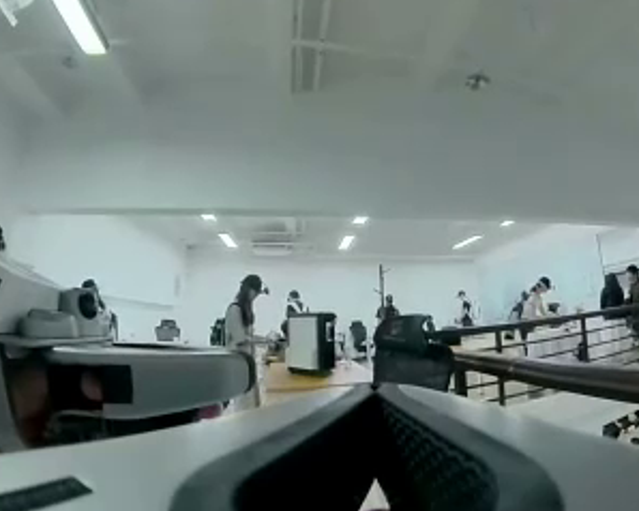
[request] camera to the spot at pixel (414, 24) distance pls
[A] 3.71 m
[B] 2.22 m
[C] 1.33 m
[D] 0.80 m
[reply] [B] 2.22 m
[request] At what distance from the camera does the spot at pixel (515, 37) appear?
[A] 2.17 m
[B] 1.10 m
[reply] [A] 2.17 m
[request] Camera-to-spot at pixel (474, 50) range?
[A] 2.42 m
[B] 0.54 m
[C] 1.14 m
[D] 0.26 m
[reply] [A] 2.42 m
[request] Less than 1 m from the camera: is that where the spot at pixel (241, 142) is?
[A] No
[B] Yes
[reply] [A] No
